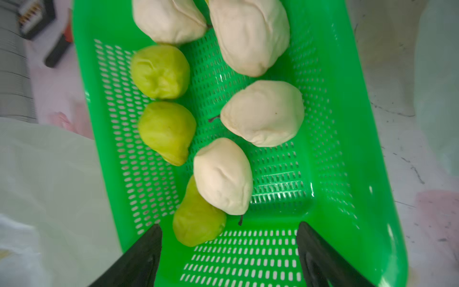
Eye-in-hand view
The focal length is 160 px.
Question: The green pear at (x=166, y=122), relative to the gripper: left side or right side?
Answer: left

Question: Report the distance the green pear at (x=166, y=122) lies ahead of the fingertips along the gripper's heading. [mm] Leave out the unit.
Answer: 122

